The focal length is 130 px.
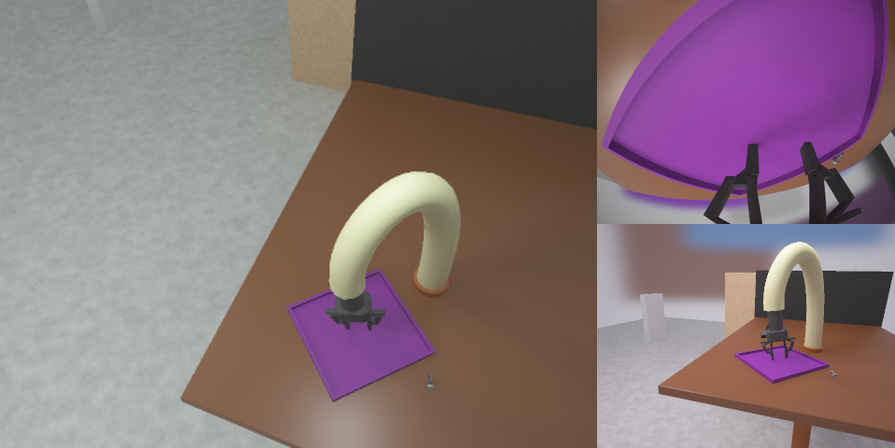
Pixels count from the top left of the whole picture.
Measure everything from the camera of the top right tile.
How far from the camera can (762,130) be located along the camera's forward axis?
0.106 metres

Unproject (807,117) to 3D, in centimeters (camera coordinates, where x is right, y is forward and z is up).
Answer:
(5.3, 10.7, -0.5)

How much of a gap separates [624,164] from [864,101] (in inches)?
12.65

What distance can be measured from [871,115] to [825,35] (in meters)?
0.135

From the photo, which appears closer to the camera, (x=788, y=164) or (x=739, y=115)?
(x=739, y=115)

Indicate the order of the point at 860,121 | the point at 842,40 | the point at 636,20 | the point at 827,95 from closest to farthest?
the point at 636,20 < the point at 842,40 < the point at 827,95 < the point at 860,121

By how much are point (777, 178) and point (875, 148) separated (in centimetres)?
165.9

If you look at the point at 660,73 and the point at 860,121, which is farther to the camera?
the point at 860,121

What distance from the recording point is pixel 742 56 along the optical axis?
0.204 ft

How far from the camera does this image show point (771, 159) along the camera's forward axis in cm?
15.1

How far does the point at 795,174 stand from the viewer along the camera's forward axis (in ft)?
0.658

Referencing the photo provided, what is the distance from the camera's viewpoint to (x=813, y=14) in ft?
0.162

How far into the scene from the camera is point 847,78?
84mm

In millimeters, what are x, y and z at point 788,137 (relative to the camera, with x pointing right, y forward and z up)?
(40, 122, -25)

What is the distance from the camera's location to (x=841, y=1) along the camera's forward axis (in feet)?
0.140

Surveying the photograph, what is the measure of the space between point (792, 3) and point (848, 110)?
0.122 metres

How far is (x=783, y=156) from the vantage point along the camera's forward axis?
0.498 feet
